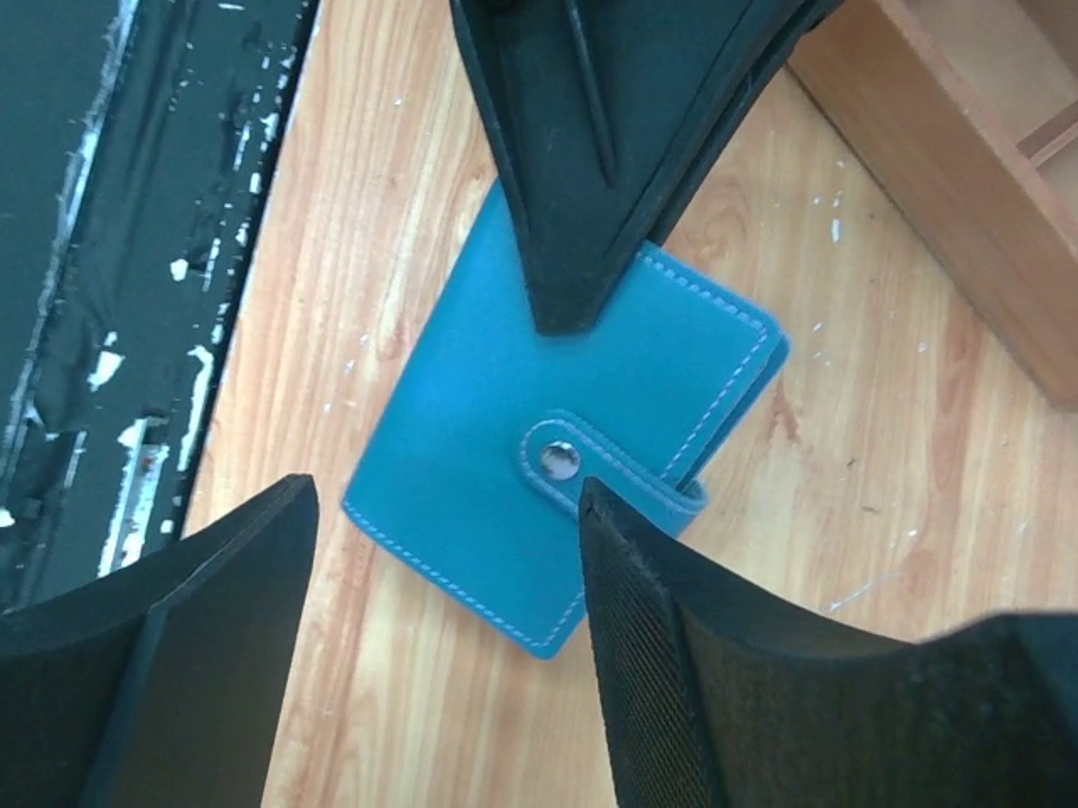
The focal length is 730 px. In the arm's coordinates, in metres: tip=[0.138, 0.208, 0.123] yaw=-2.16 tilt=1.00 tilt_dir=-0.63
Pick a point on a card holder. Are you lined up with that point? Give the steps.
Card holder: pixel (526, 413)
Where the gripper would land if lowered vertically: (436, 495)
Error right in the image ≈ 0.021 m
Error up in the image ≈ 0.020 m
Image right, in the arm's axes = (cos(yaw), sin(yaw)) = (cos(-2.16), sin(-2.16)) = (-0.556, -0.831)
Image up, in the arm's axes = (-sin(yaw), cos(yaw)) = (0.831, -0.556)
Move = error right × image right + error up × image up = 0.021 × (-0.556, -0.831) + 0.020 × (0.831, -0.556) = (0.005, -0.029) m
Goal = tip + move = (0.138, 0.208) + (0.005, -0.029) = (0.143, 0.179) m
Length of the move = √(0.005² + (-0.029)²) = 0.029 m
Lined up (within 0.02 m)? 0.029 ≥ 0.02, so no
